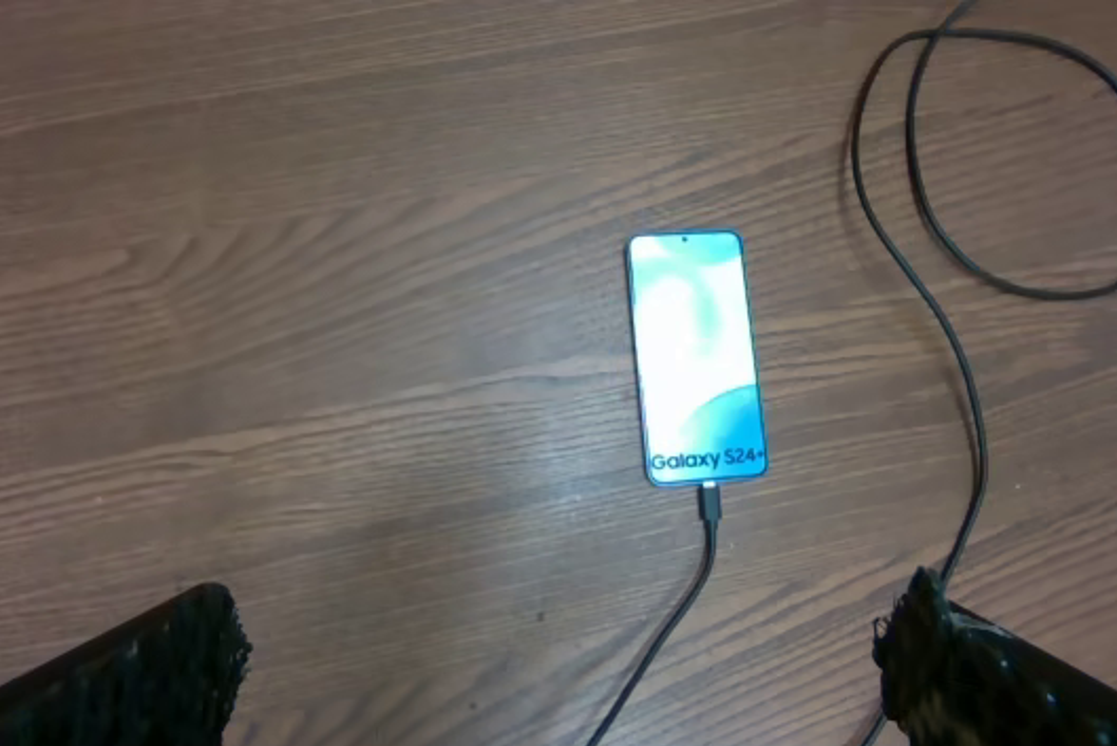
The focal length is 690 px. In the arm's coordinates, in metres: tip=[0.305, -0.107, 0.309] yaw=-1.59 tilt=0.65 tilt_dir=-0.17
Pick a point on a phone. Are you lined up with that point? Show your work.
Phone: pixel (685, 265)
Going straight down, the gripper lands at: (510, 534)
Offset right in the image ≈ 0.105 m
Offset up in the image ≈ 0.168 m
Image right, in the arm's axes = (cos(yaw), sin(yaw)) = (cos(-1.59), sin(-1.59)) = (-0.019, -1.000)
Image up, in the arm's axes = (-sin(yaw), cos(yaw)) = (1.000, -0.019)
Move = offset right × image right + offset up × image up = 0.105 × (-0.019, -1.000) + 0.168 × (1.000, -0.019) = (0.166, -0.108) m
Goal = tip + move = (0.305, -0.107) + (0.166, -0.108) = (0.471, -0.215) m
Length of the move = √(0.166² + (-0.108)²) = 0.198 m
Lined up (within 0.02 m)? 0.198 ≥ 0.02, so no
